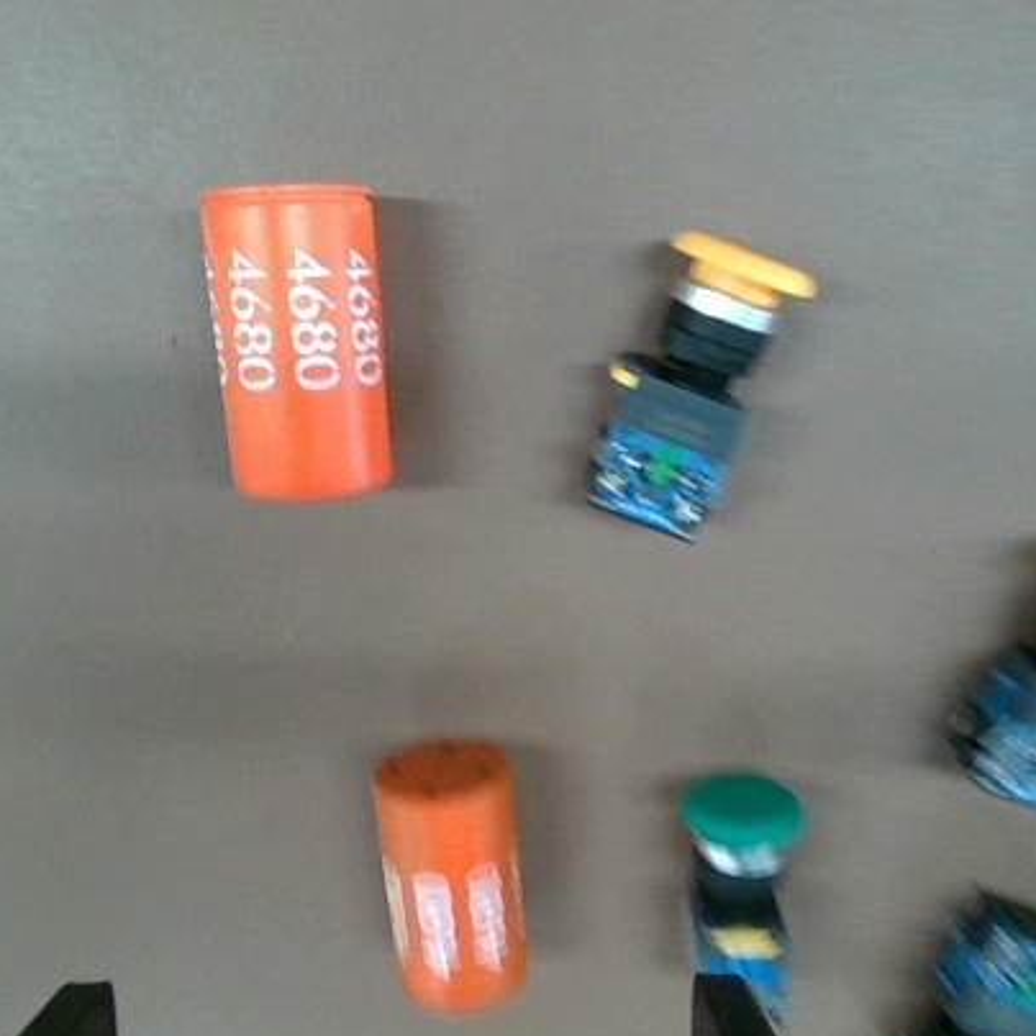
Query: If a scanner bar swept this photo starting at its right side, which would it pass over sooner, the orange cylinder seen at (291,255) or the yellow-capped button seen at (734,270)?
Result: The yellow-capped button.
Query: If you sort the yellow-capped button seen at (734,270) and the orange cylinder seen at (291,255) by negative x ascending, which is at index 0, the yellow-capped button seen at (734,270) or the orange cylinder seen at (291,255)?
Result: The yellow-capped button.
